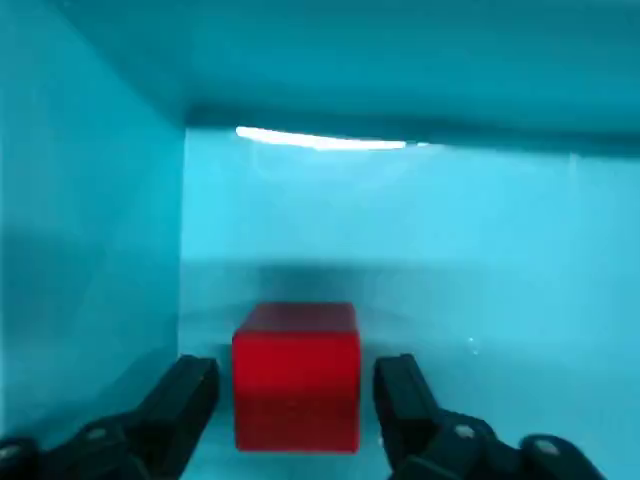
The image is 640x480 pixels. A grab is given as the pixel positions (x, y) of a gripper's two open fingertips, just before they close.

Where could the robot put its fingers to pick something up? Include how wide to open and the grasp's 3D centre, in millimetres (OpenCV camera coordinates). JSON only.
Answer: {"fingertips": [[225, 362], [379, 363]], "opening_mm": 71, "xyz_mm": [-10, 54, 177]}

